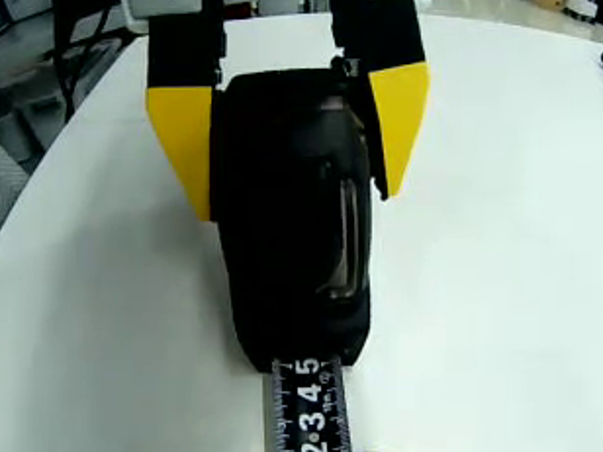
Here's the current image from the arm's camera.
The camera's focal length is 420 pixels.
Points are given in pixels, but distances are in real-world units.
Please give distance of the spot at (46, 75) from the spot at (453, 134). Approximately 1.521 metres.
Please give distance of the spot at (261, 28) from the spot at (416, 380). Approximately 0.404 metres.
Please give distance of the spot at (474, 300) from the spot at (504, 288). Approximately 0.017 metres.
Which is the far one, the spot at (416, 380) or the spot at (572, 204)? It's the spot at (572, 204).
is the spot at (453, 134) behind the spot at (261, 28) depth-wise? nope
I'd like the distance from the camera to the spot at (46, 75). Close to 1.249 metres.
